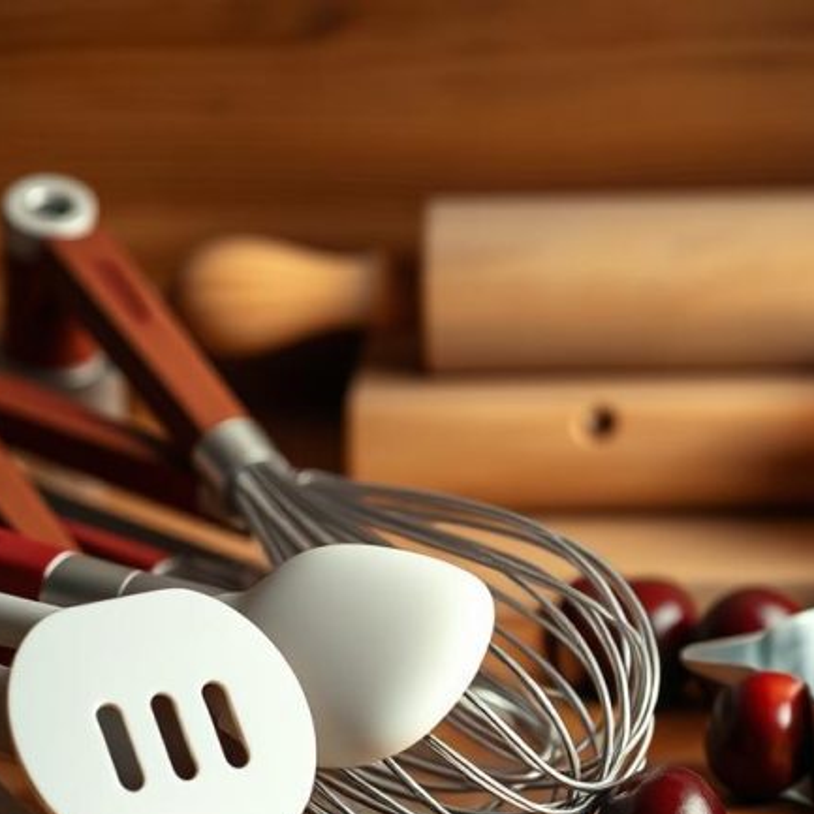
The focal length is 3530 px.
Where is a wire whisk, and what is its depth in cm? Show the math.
Position in the image: (529, 568)
Opposite edges: (15, 187), (593, 811)
Size in the image = √((593 - 15)² + (811 - 187)²) = 851 px
Physical size ≈ 22.8 cm
Distance = focal length · physical size / size in the image = 3530 · 22.8 / 851 = 94.6 cm
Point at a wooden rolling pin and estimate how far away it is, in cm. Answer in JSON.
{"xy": [786, 281], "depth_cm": 112.4}
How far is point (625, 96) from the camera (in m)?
1.20
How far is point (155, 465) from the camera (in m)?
1.03
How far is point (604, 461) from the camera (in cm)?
111.5
